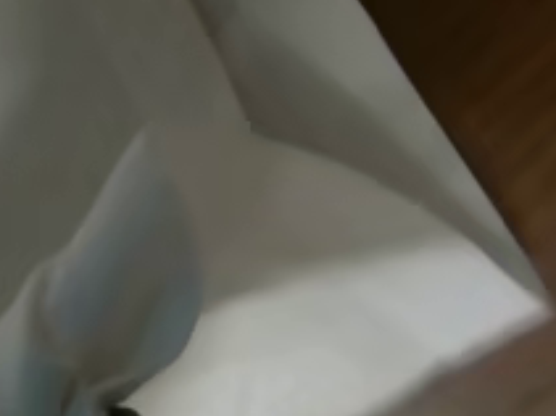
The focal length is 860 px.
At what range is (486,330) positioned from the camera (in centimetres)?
18.2

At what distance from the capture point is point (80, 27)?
176mm

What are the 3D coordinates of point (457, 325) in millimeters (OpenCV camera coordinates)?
(34, 23, 182)

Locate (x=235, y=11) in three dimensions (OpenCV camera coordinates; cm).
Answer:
(-0.9, -4.0, 17.5)

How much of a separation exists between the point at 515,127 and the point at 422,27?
26mm

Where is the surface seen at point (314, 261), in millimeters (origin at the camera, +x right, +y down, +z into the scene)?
(6, 11, 181)

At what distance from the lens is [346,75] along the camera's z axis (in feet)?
0.58

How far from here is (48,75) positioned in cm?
17.7

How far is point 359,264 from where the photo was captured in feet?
0.59

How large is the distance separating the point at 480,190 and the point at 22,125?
9.4 centimetres

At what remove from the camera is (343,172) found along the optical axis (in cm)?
17.9

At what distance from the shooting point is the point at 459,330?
0.599 feet

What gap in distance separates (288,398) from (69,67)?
0.274 ft

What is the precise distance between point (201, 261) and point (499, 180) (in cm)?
6.0

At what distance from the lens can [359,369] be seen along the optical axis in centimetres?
18.4

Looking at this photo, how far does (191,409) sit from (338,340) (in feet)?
0.11

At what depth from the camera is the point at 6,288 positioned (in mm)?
184
